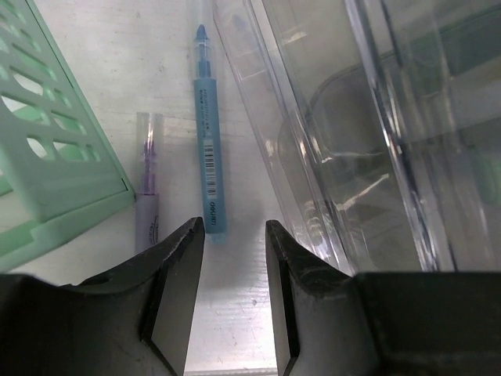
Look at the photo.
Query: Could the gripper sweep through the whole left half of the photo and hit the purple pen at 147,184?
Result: Yes
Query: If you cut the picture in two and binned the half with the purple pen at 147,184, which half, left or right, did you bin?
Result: Left
